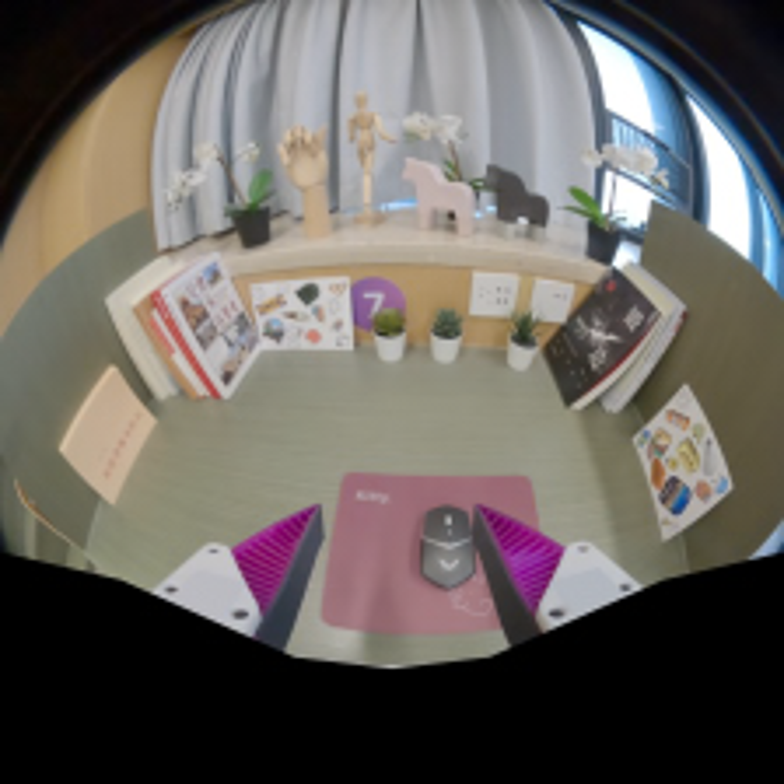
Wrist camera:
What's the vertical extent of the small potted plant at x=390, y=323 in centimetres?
Approximately 9.2 cm.
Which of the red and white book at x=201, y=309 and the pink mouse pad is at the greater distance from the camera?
The red and white book.
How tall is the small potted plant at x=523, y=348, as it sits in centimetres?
Approximately 10.5 cm.
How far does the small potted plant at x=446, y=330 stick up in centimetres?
Approximately 9.3 cm.
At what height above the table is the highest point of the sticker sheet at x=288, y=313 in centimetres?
Approximately 13.9 cm.
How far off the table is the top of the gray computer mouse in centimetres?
Approximately 3.6 cm.
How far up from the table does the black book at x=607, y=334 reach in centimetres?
Approximately 20.0 cm.
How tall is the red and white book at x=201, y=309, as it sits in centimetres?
Approximately 22.7 cm.
